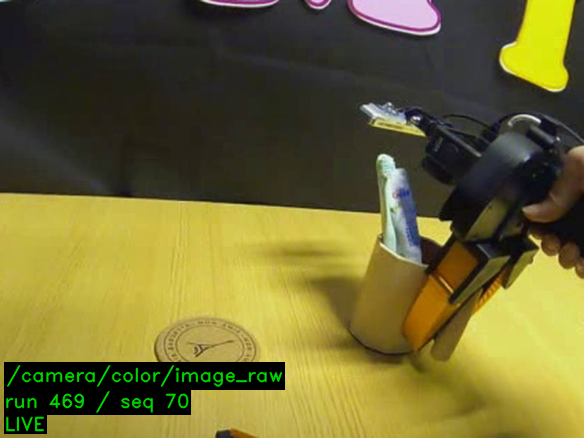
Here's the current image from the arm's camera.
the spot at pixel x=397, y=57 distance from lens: 596 millimetres.
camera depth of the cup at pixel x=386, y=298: 389 millimetres.
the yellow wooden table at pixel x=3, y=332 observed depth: 303 millimetres.
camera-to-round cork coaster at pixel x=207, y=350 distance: 348 millimetres.
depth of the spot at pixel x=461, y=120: 671 millimetres.
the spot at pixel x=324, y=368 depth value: 359 millimetres.
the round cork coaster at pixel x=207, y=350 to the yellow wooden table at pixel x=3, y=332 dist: 179 millimetres.
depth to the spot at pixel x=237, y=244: 546 millimetres.
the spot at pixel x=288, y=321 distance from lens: 414 millimetres.
